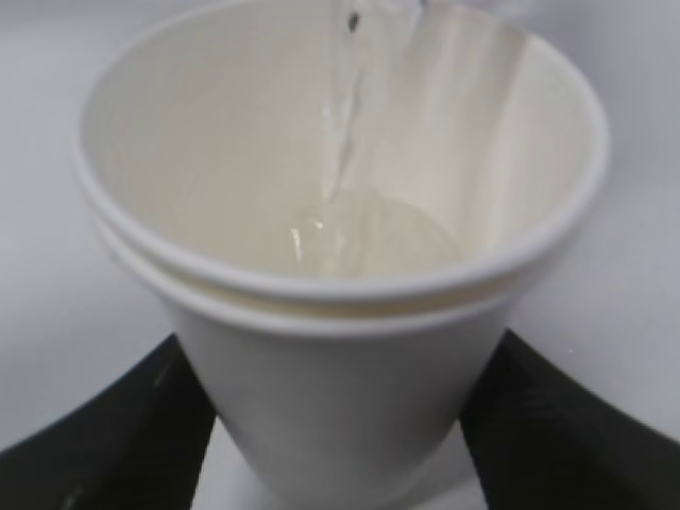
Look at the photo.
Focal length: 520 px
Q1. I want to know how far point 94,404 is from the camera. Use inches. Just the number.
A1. 3.1

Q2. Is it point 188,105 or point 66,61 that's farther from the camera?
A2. point 66,61

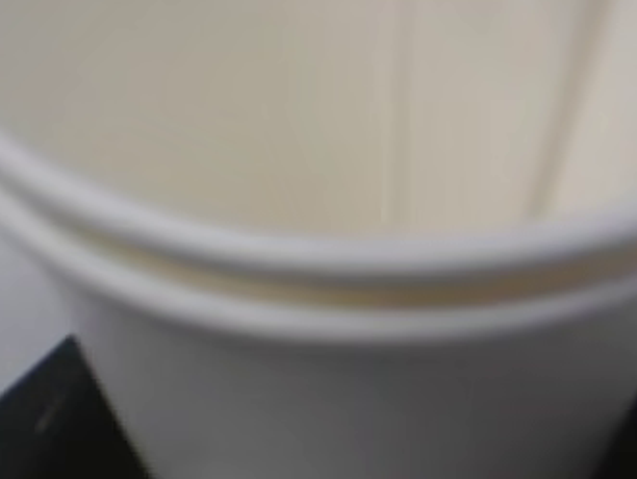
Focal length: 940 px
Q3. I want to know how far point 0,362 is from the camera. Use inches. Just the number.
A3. 6.9

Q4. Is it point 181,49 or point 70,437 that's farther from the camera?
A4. point 181,49

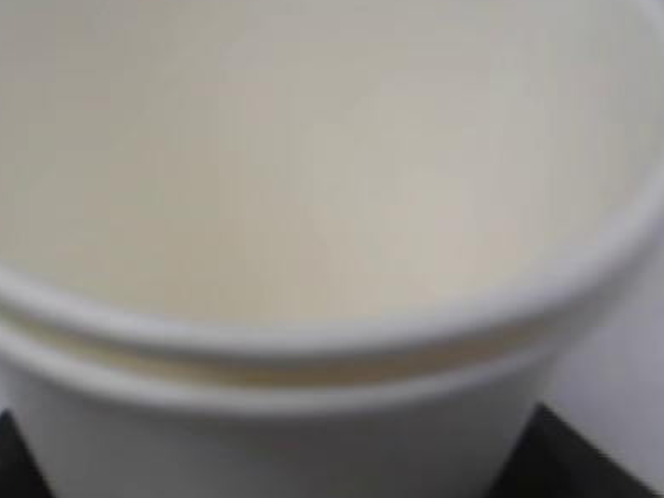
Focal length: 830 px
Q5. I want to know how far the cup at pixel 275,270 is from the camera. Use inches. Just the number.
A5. 5.4

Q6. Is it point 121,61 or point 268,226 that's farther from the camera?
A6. point 268,226

